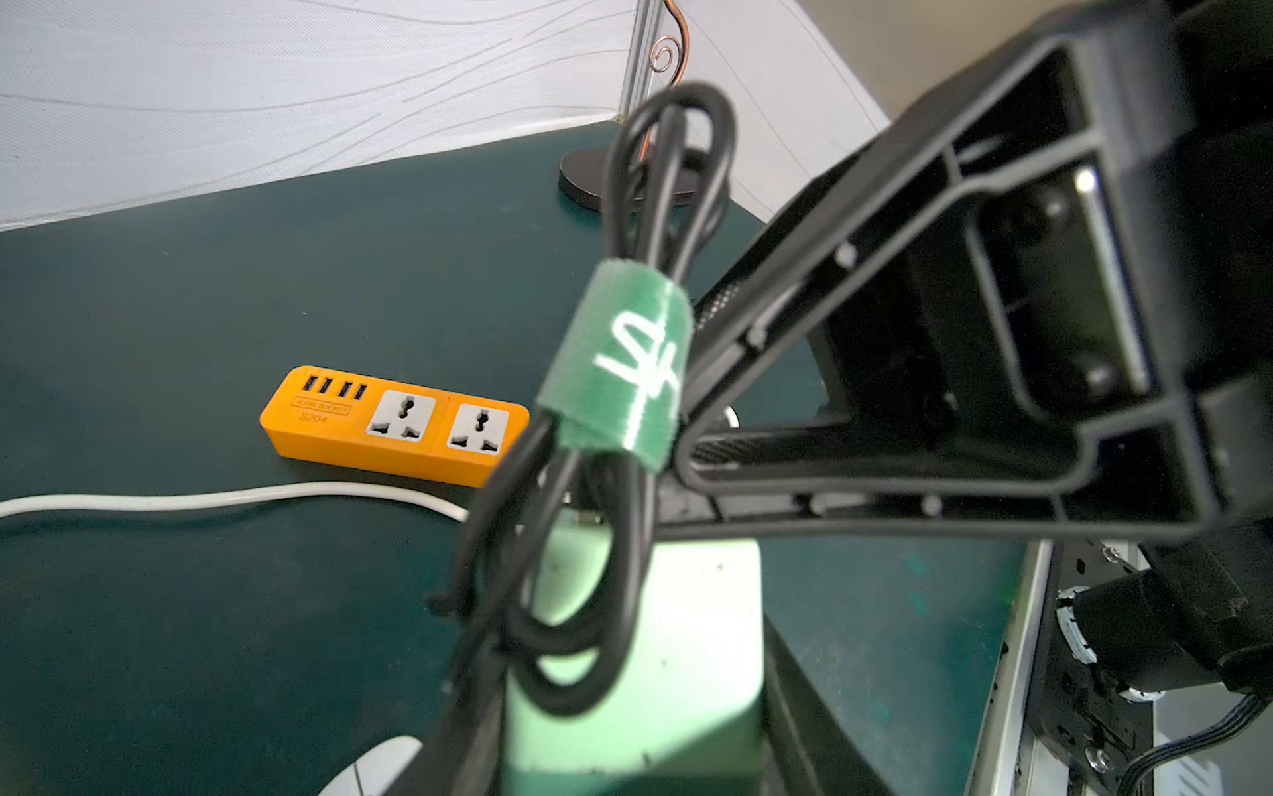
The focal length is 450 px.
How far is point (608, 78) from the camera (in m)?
0.70
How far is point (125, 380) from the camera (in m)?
0.29
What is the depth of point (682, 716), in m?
0.07
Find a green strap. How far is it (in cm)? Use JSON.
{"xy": [616, 416], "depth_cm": 6.4}
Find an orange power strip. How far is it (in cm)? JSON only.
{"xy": [333, 418], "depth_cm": 27.2}
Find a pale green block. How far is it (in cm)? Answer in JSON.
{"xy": [669, 736], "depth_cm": 7.0}
